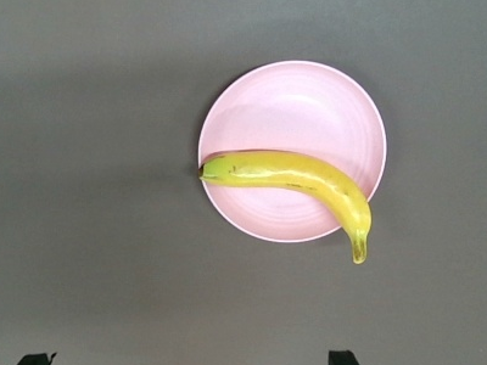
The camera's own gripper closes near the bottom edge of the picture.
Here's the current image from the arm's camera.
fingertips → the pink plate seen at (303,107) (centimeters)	37.9
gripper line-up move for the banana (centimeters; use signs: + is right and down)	[9.3, -4.0]
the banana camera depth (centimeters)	48.6
